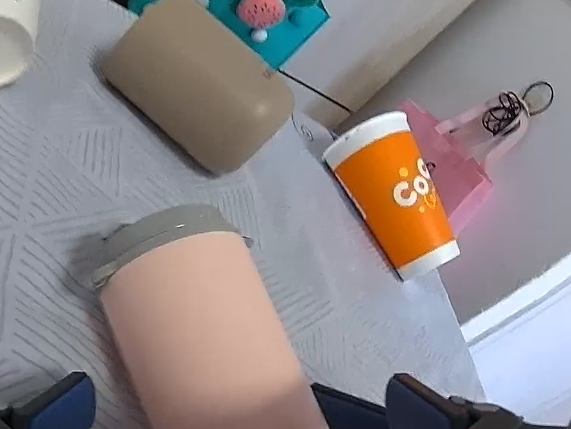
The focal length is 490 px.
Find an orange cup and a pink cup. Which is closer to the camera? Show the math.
Orange cup: at (395, 193), depth ~ 39.1 cm
Pink cup: at (204, 345), depth ~ 16.1 cm
Comparison: 16.1 < 39.1
Closer to the camera: pink cup
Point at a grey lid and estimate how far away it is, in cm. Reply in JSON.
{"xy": [158, 236], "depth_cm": 17.1}
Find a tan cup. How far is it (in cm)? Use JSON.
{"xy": [201, 81], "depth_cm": 26.3}
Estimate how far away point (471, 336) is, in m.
0.93
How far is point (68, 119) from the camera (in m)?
0.25
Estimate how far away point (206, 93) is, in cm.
26.5
